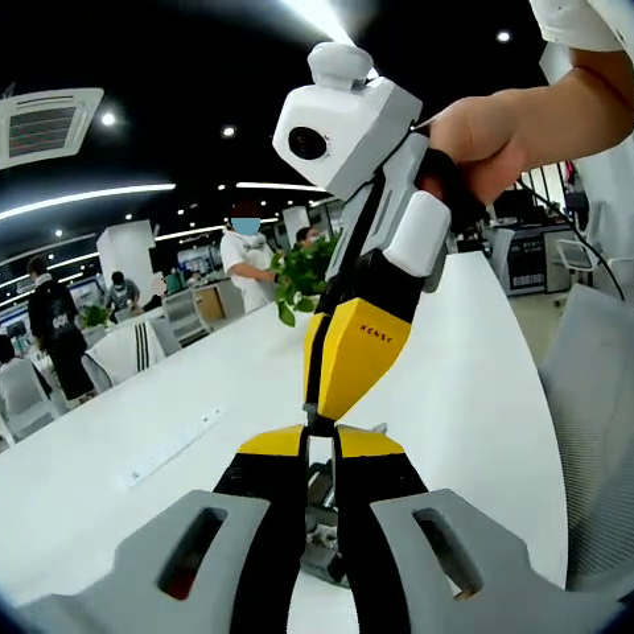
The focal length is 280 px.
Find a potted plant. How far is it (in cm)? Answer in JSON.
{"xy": [300, 270], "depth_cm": 79.5}
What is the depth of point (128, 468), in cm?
37.0
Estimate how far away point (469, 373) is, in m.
0.440
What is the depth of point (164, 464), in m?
0.381
